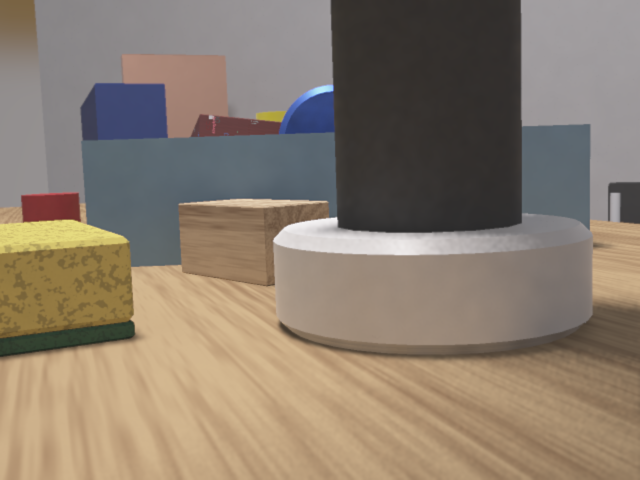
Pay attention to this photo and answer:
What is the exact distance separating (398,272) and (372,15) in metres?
0.084

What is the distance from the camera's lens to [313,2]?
3.958 m

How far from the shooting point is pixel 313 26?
397.5 centimetres

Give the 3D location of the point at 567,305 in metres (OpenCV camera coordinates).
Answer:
(0.077, 0.020, 0.232)

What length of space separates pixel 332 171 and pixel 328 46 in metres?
3.628

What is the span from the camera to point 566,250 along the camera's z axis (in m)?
0.230

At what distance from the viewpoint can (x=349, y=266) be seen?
0.743ft

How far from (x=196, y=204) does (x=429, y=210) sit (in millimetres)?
185

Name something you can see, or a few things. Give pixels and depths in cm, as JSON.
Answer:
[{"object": "block", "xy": [239, 236], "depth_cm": 36.8}]

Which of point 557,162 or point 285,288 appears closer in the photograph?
point 285,288

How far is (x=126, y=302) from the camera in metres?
0.256

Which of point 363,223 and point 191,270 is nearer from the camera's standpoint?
point 363,223

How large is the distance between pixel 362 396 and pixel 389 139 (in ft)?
0.296

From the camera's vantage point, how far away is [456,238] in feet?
0.725

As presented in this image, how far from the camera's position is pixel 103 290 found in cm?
25.2

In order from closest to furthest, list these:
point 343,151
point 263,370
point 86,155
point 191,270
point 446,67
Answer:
1. point 263,370
2. point 446,67
3. point 343,151
4. point 191,270
5. point 86,155

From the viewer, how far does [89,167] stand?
43.4 centimetres

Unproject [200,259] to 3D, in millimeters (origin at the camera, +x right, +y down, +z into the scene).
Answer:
(-63, 10, 395)
